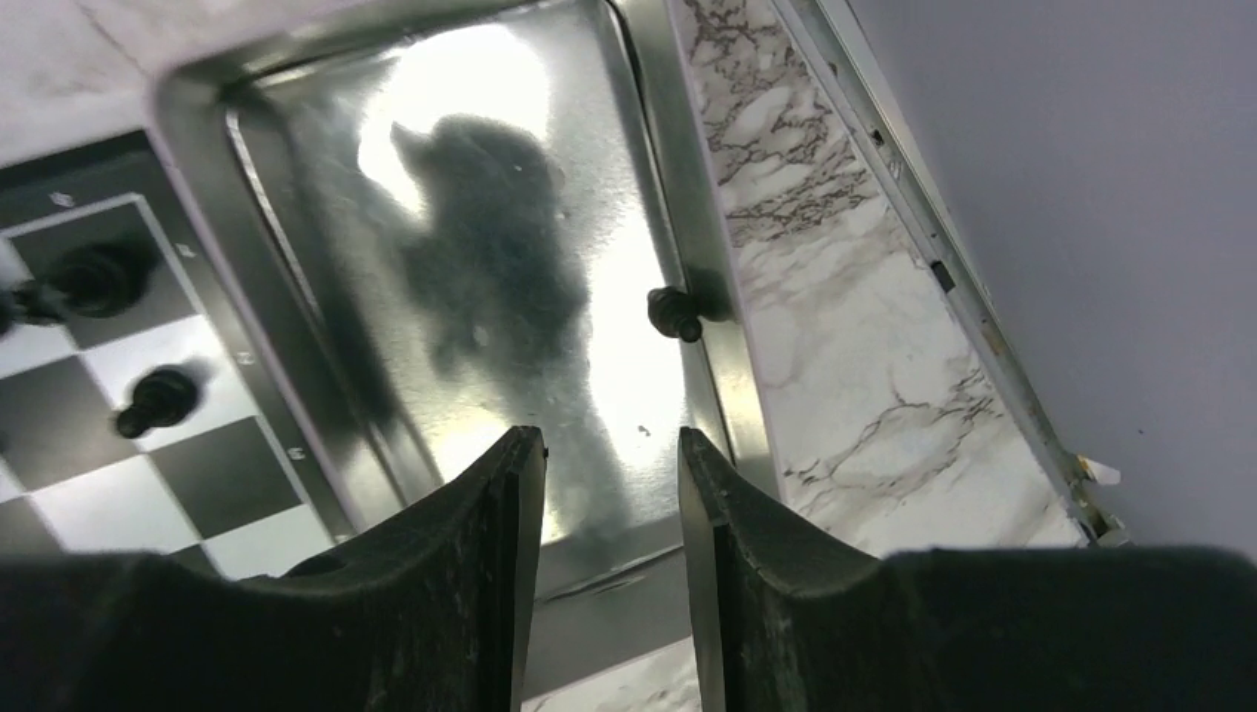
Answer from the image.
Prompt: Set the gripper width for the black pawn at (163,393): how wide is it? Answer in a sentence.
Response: The real width of the black pawn at (163,393) is roughly 0.015 m.

